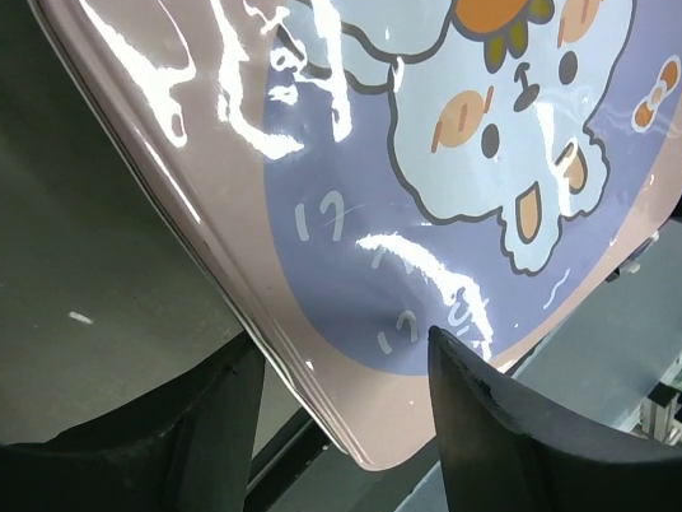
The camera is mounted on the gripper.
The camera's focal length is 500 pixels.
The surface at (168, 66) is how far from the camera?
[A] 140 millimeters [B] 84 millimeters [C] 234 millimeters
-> [B]
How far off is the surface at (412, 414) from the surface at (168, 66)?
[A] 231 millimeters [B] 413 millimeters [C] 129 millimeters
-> [C]
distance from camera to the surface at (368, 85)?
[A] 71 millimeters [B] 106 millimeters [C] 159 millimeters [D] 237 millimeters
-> [B]
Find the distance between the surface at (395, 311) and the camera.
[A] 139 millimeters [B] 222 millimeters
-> [A]
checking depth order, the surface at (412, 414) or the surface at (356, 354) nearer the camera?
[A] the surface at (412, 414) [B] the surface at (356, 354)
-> [B]
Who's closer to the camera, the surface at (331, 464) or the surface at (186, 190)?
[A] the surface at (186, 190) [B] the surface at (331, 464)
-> [A]
